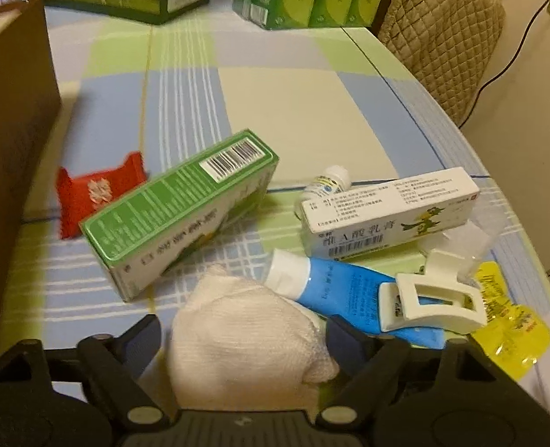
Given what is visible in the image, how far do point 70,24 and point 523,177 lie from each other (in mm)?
1008

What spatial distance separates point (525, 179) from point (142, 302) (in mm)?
905

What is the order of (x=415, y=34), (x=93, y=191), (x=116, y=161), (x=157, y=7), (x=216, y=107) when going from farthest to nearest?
(x=415, y=34) → (x=157, y=7) → (x=216, y=107) → (x=116, y=161) → (x=93, y=191)

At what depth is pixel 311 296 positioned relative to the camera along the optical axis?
0.183m

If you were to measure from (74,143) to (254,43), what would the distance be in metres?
0.258

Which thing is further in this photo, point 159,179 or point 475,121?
point 475,121

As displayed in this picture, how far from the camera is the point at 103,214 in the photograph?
0.468 ft

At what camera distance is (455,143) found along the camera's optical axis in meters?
0.360

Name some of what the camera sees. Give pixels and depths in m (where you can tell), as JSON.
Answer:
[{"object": "green box", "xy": [179, 220], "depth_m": 0.154}, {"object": "yellow pouch", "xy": [509, 328], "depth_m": 0.198}, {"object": "white gauze roll", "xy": [251, 309]}, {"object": "white ointment box", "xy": [389, 212], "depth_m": 0.190}, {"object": "small bottle", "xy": [328, 182], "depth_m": 0.229}, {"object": "red packet", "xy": [100, 193], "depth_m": 0.186}]

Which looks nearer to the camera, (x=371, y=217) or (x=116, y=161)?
(x=371, y=217)

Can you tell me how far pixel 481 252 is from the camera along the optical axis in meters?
0.260

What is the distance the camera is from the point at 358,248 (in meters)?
0.209

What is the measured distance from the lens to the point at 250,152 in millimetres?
186

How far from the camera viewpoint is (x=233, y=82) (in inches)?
12.42

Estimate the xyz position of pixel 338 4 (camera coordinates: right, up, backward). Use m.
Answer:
(0.107, 0.343, -0.432)

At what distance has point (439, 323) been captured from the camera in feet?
0.646

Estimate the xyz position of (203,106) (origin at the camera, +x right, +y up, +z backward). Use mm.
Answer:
(-63, 107, -285)

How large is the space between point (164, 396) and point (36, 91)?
9.15 inches
